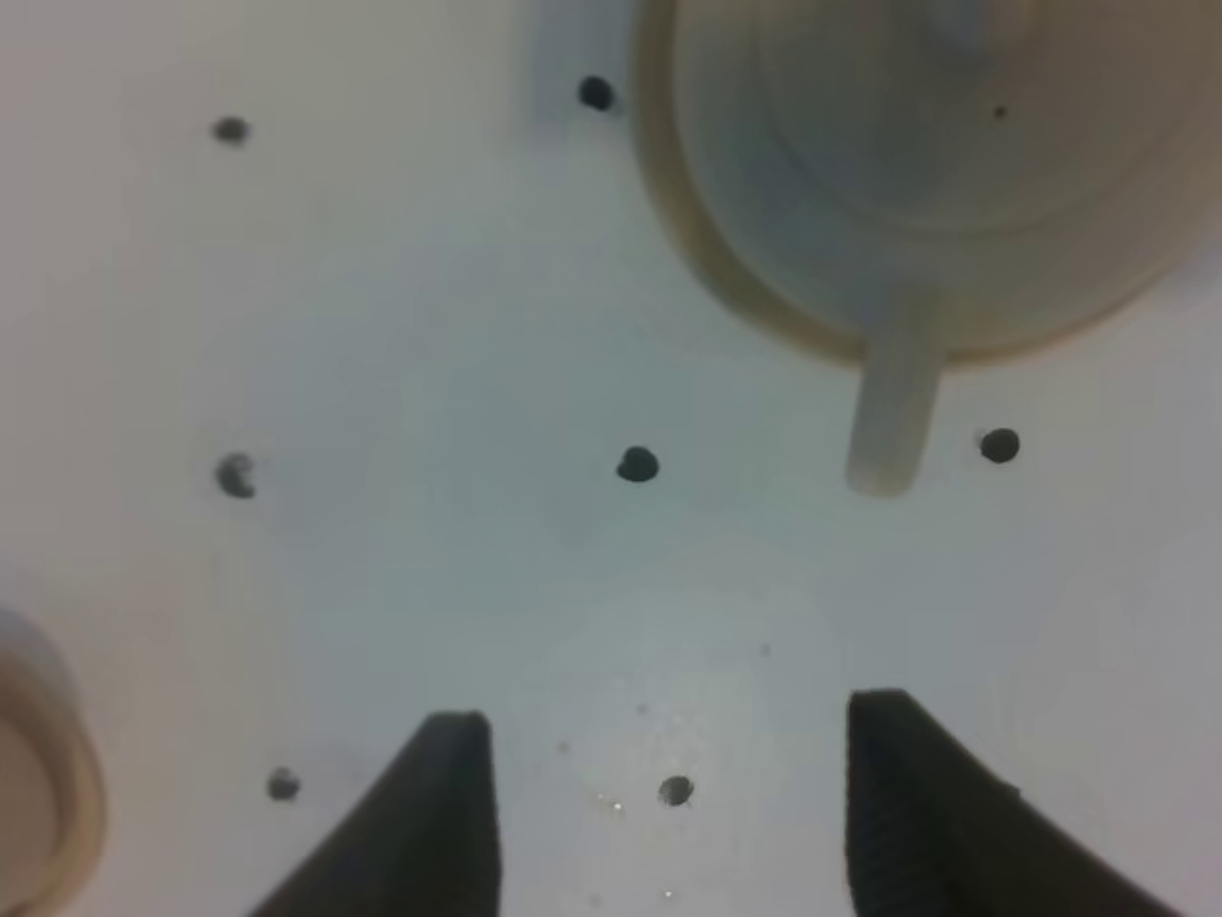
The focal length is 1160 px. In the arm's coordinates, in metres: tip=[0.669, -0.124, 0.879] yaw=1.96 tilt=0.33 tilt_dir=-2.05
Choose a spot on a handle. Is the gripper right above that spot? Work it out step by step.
Handle: pixel (905, 352)
Where the gripper would land: (734, 526)
Gap right in the image ≈ 0.029 m
Gap up in the image ≈ 0.038 m
Image right, in the arm's axes = (cos(yaw), sin(yaw)) = (cos(1.96), sin(1.96)) = (-0.379, 0.925)
Image up, in the arm's axes = (-sin(yaw), cos(yaw)) = (-0.925, -0.379)
Move = gap right × image right + gap up × image up = 0.029 × (-0.379, 0.925) + 0.038 × (-0.925, -0.379) = (-0.046, 0.012) m
New position = tip + move = (0.669, -0.124) + (-0.046, 0.012) = (0.623, -0.112) m
Length of the move = √((-0.046)² + 0.012²) = 0.048 m
Lined up (within 0.02 m)? 0.048 ≥ 0.02, so no
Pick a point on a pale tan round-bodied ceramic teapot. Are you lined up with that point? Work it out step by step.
Pale tan round-bodied ceramic teapot: pixel (940, 180)
Where the gripper would land: (734, 526)
Gap right in the image ≈ 0.031 m
Gap up in the image ≈ 0.061 m
Image right, in the arm's axes = (cos(yaw), sin(yaw)) = (cos(1.96), sin(1.96)) = (-0.379, 0.925)
Image up, in the arm's axes = (-sin(yaw), cos(yaw)) = (-0.925, -0.379)
Move = gap right × image right + gap up × image up = 0.031 × (-0.379, 0.925) + 0.061 × (-0.925, -0.379) = (-0.068, 0.006) m
New position = tip + move = (0.669, -0.124) + (-0.068, 0.006) = (0.601, -0.118) m
Length of the move = √((-0.068)² + 0.006²) = 0.068 m
Lined up (within 0.02 m)? 0.068 ≥ 0.02, so no
